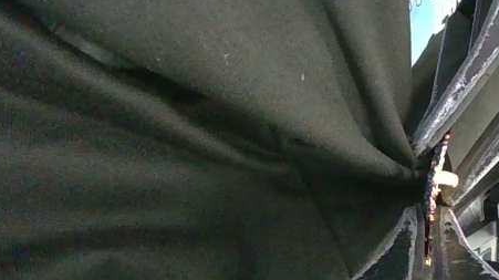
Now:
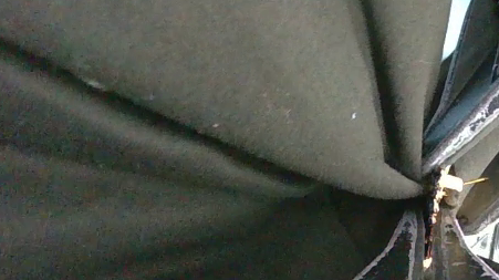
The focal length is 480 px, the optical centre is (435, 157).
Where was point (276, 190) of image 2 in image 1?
[254, 170]
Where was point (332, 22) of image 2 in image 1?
[290, 28]
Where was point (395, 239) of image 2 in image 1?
on the gripper
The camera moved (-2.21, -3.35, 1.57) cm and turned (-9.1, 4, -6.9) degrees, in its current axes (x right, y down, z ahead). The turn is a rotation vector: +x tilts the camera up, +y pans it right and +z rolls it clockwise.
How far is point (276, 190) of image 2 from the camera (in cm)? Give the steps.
Match in image 1: (254, 170)
Lens distortion: small
Without the rotation = (254, 170) rotated by (9.1, -4, 6.9) degrees = (217, 68)
Disparity in y = 68 - 190 = -122 px
Pixels from centre = 68 - 157 = -89 px
Depth = (focal length · move down - pixels from centre · move ahead) / disparity = (480 · (-3.35) - (-89) · 1.57) / (-122) = (-1608 - (-139.73)) / (-122) = -1468.27 / (-122) = 12.0 cm
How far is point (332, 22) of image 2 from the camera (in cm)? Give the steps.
Match in image 1: (290, 28)
Lens distortion: small
Without the rotation = (290, 28) rotated by (9.1, -4, 6.9) degrees = (265, -83)
Disparity in y = -83 - 22 = -105 px
Pixels from centre = -83 - 157 = -240 px
Depth = (focal length · move down - pixels from centre · move ahead) / disparity = (480 · (-3.35) - (-240) · 1.57) / (-105) = (-1608 - (-376.8)) / (-105) = -1231.2 / (-105) = 11.7 cm
